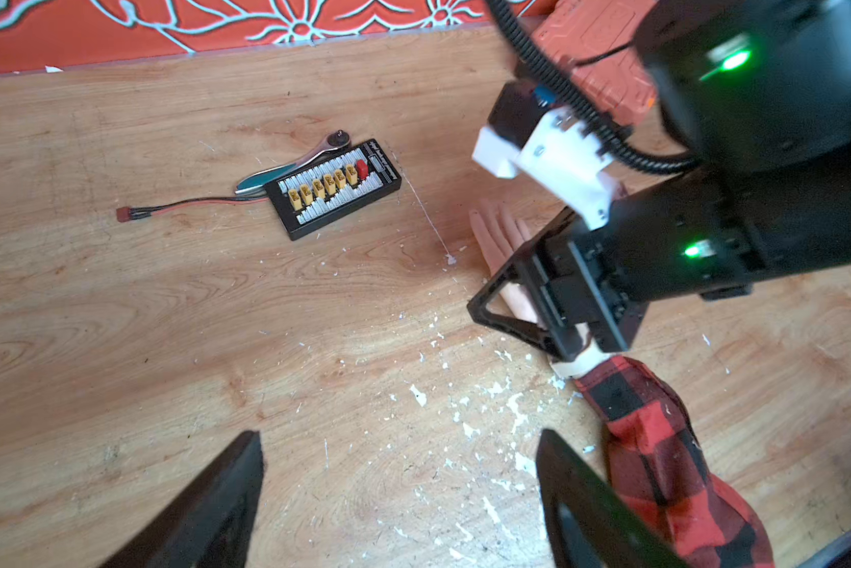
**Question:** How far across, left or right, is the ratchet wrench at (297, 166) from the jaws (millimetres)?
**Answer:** 119 millimetres to the left, approximately.

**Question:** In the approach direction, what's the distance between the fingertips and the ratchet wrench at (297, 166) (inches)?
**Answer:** 13.7 inches.

